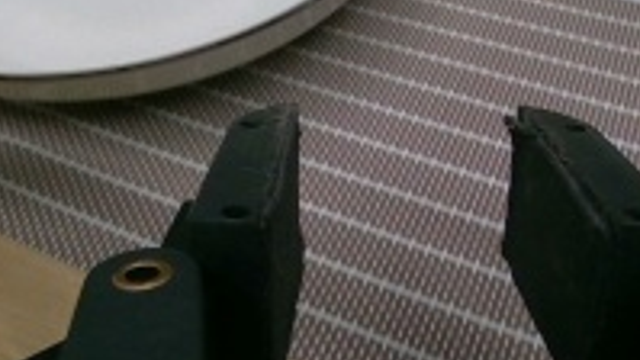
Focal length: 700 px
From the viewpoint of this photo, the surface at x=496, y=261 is 0.16 m away.
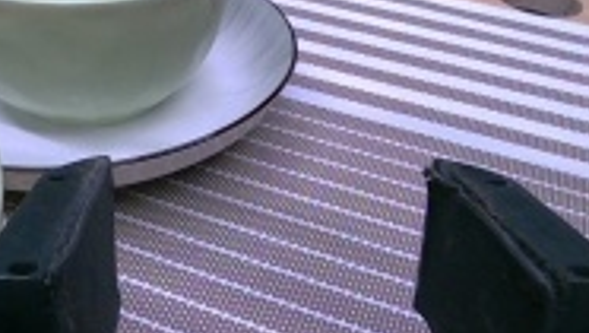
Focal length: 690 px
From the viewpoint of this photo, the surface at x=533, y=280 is 0.08 m away.
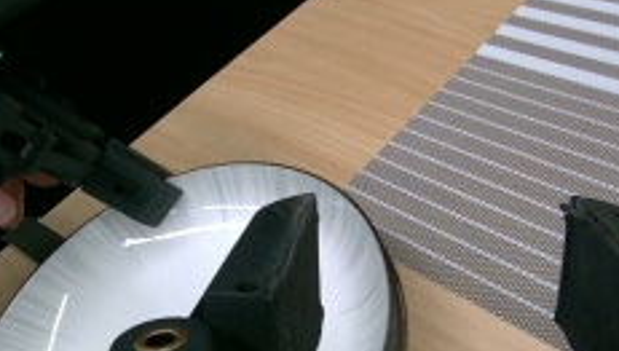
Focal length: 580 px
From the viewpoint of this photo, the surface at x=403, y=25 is 0.41 m away.
